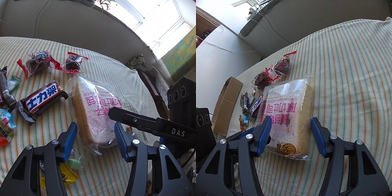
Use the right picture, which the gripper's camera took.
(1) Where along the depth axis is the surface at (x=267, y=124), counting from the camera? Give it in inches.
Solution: 3.8 in
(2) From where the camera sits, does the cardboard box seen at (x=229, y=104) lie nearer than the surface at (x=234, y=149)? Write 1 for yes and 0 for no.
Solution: 0
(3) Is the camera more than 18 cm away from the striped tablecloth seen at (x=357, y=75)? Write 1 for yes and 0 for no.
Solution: 0
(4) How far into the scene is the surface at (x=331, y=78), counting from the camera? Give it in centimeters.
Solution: 13.3 cm
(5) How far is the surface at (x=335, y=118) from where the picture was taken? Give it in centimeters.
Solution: 10.8 cm
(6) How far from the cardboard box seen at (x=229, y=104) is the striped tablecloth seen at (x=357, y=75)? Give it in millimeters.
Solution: 403 mm
